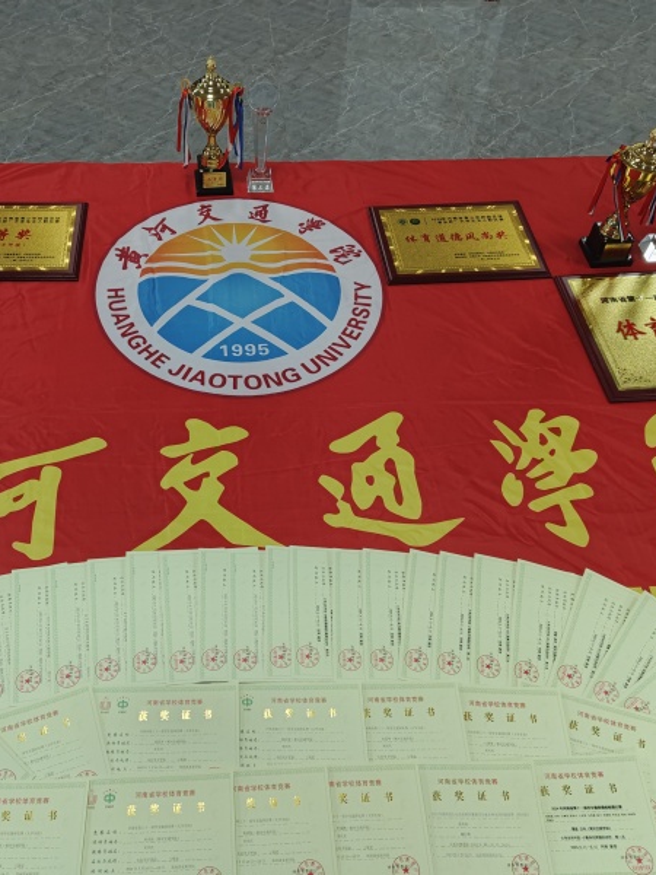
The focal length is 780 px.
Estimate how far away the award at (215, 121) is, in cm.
206.2
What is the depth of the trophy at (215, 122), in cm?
206.2
